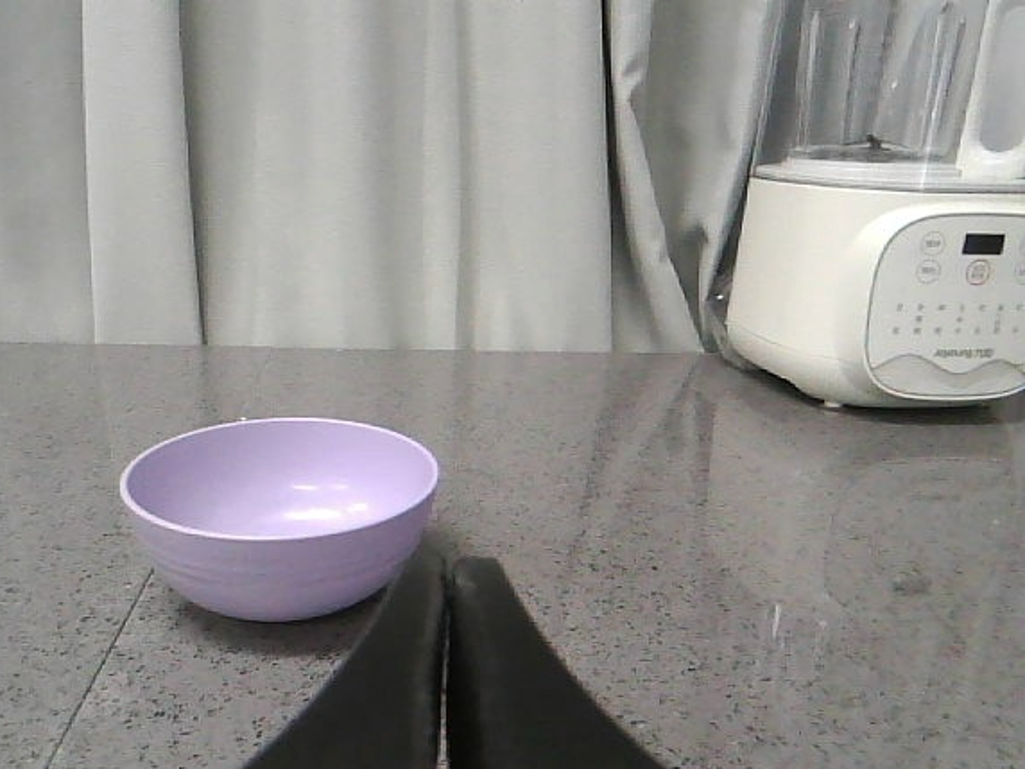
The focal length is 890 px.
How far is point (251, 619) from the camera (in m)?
0.362
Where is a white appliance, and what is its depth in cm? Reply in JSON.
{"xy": [878, 282], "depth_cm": 62.3}
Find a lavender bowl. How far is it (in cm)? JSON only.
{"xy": [269, 518], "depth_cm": 43.6}
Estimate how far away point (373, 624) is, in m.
0.098
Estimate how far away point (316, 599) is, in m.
0.348
